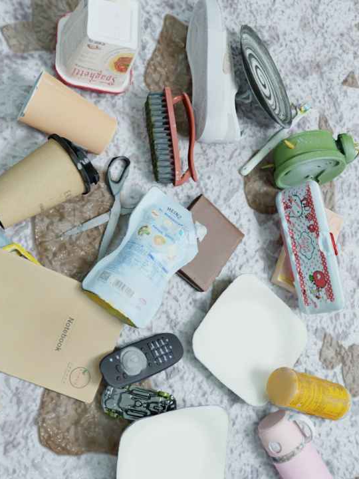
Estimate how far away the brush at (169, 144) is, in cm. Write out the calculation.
Edge pixels: (166, 86), (177, 186)
Real span across the line of sight ~ 15.2 cm
Apparent span = sqrt((177 - 166)**2 + (186 - 86)**2) = 101 px
Focal length ~ 610 px
Depth = focal length * real span / apparent span = 610 * 15.2 / 101 = 91.8 cm
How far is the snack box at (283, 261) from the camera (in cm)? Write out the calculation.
Edge pixels: (332, 211), (277, 285)
Real span across the line of sight ~ 15.4 cm
Apparent span = sqrt((332 - 277)**2 + (285 - 211)**2) = 92 px
Depth = focal length * real span / apparent span = 610 * 15.4 / 92 = 102.1 cm
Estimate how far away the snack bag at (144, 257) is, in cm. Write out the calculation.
Edge pixels: (183, 207), (108, 312)
Real span across the line of sight ~ 18.1 cm
Apparent span = sqrt((183 - 108)**2 + (312 - 207)**2) = 129 px
Depth = focal length * real span / apparent span = 610 * 18.1 / 129 = 85.6 cm
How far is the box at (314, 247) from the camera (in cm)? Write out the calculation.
Edge pixels: (296, 184), (327, 312)
Real span across the line of sight ~ 20.4 cm
Apparent span = sqrt((327 - 296)**2 + (312 - 184)**2) = 132 px
Depth = focal length * real span / apparent span = 610 * 20.4 / 132 = 94.3 cm
